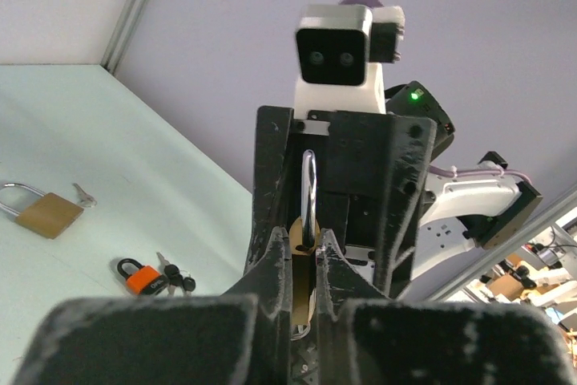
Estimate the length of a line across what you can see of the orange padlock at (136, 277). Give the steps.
Physical size ≈ 7.0 cm
Edges: (117, 269), (163, 288)
Size in the image = √((163 − 117)² + (288 − 269)²) = 50 px
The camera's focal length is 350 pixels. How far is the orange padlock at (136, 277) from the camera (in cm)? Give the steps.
Distance = focal length × physical size ÷ size in the image = 350 × 7.0 ÷ 50 = 49.0 cm
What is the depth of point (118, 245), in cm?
52.2
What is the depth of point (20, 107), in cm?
59.4
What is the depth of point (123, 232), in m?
0.54
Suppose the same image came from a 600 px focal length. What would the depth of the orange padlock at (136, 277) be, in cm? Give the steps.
Distance = focal length × physical size ÷ size in the image = 600 × 7.0 ÷ 50 = 84.0 cm
